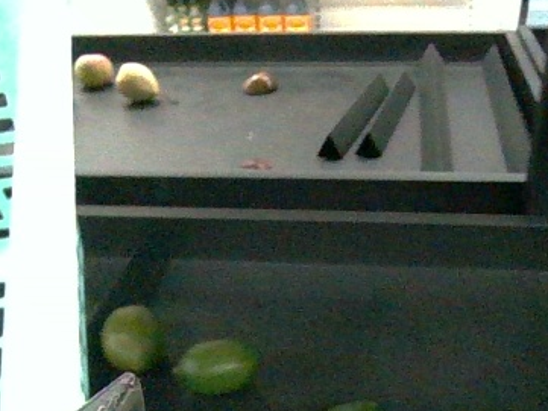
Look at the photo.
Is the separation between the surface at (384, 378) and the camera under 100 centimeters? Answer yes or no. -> yes
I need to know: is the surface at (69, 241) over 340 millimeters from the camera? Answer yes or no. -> no
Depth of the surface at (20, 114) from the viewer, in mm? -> about 233 millimeters
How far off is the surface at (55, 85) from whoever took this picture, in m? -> about 0.239 meters
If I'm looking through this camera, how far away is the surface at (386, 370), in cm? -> about 65.5 centimeters
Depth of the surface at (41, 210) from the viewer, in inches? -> about 8.2 inches
